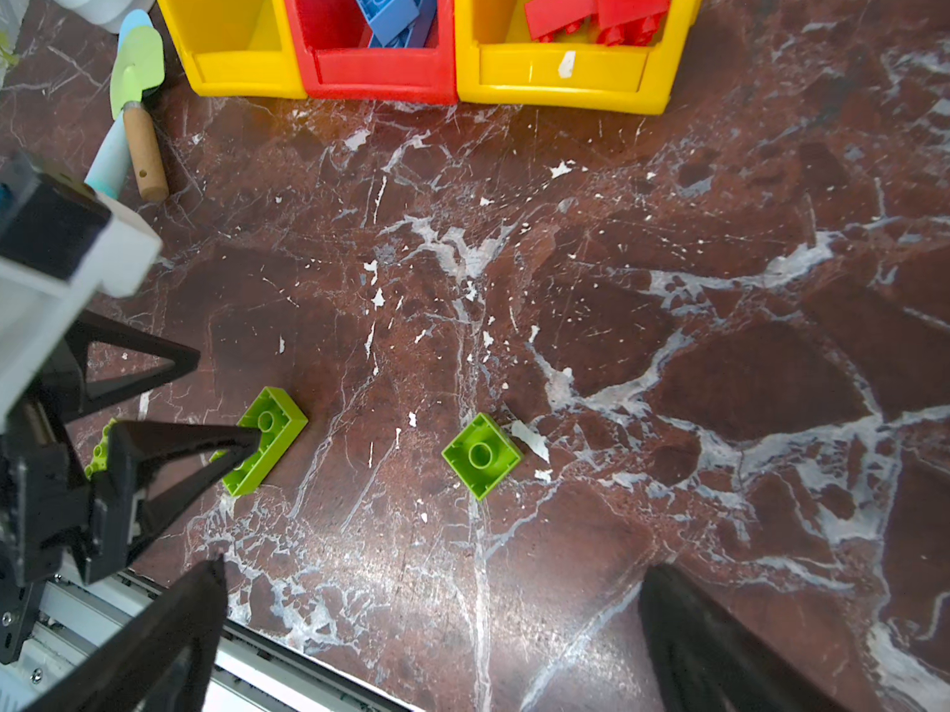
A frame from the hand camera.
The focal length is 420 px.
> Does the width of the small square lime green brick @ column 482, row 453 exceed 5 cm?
No
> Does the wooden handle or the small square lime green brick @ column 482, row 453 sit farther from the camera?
The wooden handle
